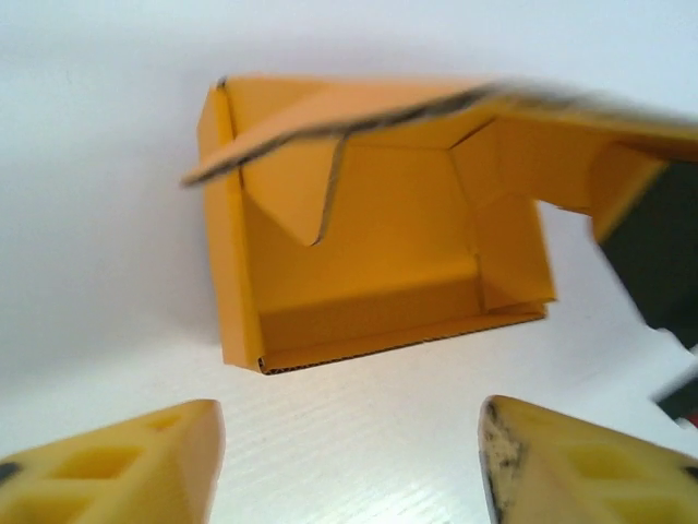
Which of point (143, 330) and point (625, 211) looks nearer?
point (625, 211)

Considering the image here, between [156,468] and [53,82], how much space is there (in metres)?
0.194

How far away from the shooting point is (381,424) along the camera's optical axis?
0.679 feet

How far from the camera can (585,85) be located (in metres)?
0.312

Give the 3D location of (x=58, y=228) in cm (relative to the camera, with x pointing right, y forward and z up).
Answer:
(-12.0, 17.7, 1.4)

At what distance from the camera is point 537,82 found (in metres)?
0.294

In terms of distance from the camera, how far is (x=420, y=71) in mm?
262

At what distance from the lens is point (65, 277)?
0.571 ft

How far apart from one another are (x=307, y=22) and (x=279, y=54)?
0.029 meters

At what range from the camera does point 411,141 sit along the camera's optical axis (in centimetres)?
23.6

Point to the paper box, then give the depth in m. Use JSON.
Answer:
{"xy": [371, 273], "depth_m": 0.220}

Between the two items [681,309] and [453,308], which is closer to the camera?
[681,309]

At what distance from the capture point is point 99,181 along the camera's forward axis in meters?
0.186

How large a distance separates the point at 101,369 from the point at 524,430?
0.163 m

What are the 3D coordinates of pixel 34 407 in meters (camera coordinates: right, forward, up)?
(-0.119, 0.161, -0.055)

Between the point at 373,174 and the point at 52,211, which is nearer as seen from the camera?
the point at 52,211

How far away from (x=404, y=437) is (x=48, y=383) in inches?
6.14

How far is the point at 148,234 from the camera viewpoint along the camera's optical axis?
0.618 feet
